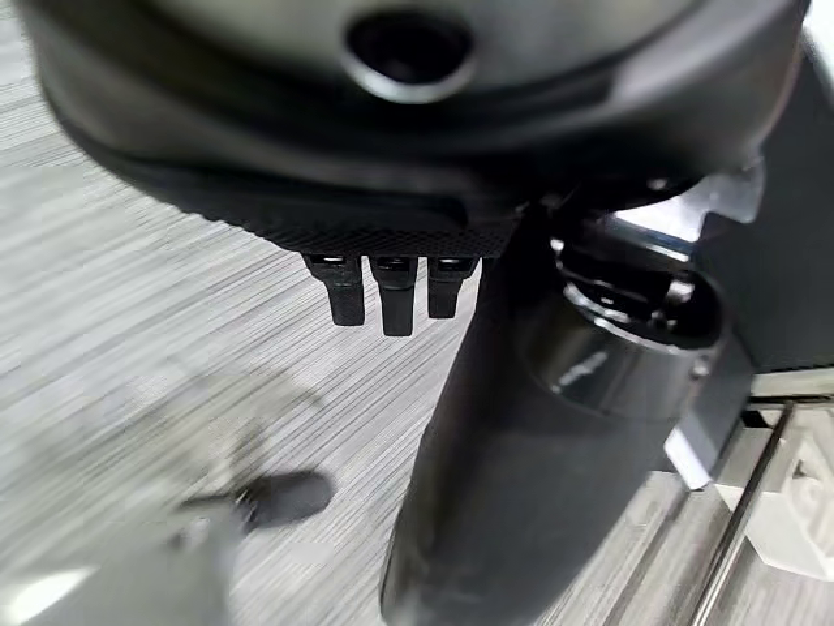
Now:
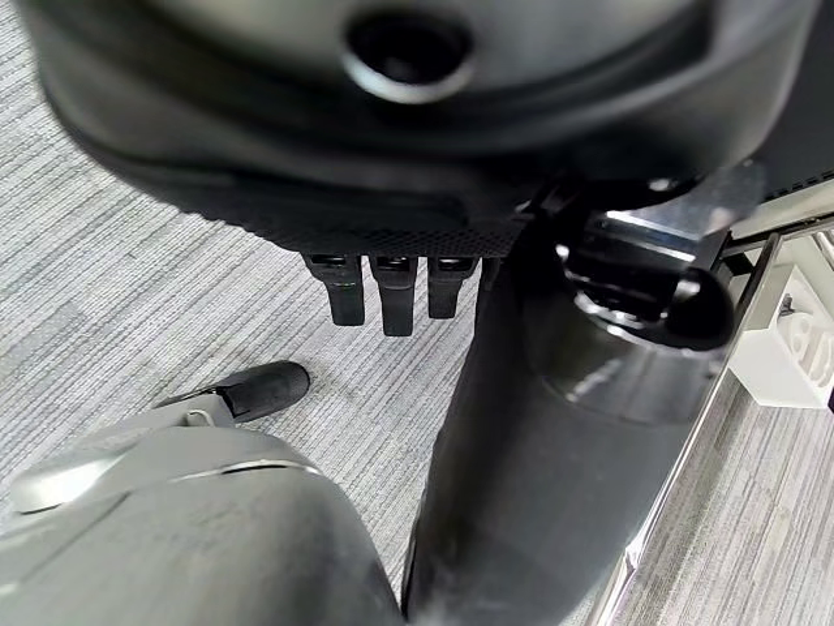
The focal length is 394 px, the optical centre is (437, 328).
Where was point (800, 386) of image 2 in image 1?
[807, 554]
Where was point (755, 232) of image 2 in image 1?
[773, 394]
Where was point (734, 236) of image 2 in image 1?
[754, 393]
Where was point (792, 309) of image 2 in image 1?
[803, 473]
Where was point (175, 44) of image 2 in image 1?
on the gripper
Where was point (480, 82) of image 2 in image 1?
on the gripper
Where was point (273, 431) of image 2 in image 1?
[287, 539]
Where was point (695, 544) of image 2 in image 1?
out of view
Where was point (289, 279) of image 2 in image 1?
[335, 381]
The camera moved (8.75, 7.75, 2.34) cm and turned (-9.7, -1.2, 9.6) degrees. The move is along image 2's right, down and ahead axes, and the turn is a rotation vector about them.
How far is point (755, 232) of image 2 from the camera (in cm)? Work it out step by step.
Match in image 1: (773, 394)
Lens distortion: small
Without the rotation = (773, 394) rotated by (9.7, 1.2, -9.6) degrees = (788, 269)
Shift in y = 269 − 232 = 37 px
Pixels from centre = 269 − 328 = -59 px
Depth = (focal length × move down − pixels from centre × move ahead) ÷ shift = (394 × 7.75 − (-59) × 2.34) ÷ 37 = (3053.5 − (-138.06)) ÷ 37 = 3191.56 ÷ 37 = 86.3 cm
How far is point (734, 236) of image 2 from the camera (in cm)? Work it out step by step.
Match in image 1: (754, 393)
Lens distortion: small
Without the rotation = (754, 393) rotated by (9.7, 1.2, -9.6) degrees = (768, 272)
Shift in y = 272 − 236 = 36 px
Pixels from centre = 272 − 328 = -56 px
Depth = (focal length × move down − pixels from centre × move ahead) ÷ shift = (394 × 7.75 − (-56) × 2.34) ÷ 36 = (3053.5 − (-131.04)) ÷ 36 = 3184.54 ÷ 36 = 88.5 cm
